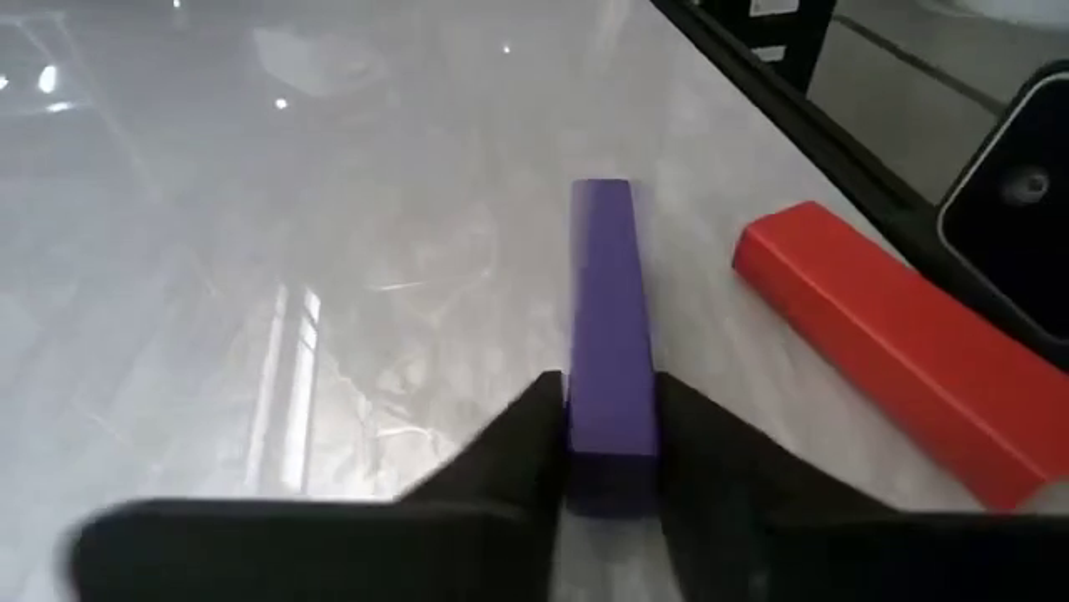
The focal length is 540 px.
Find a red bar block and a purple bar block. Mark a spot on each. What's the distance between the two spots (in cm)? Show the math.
Red bar block: pixel (904, 350), depth ≈ 10.5 cm
Purple bar block: pixel (608, 318), depth ≈ 10.5 cm
Difference in the image plane ≈ 5.9 cm
Depth difference = 10.5 − 10.5 = 0.0 cm
Distance = √(difference in the image plane² + depth difference²) = √(5.9² + 0.0²) = 5.9 cm
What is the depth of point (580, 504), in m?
0.094
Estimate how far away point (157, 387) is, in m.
0.130
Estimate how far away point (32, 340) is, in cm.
14.3
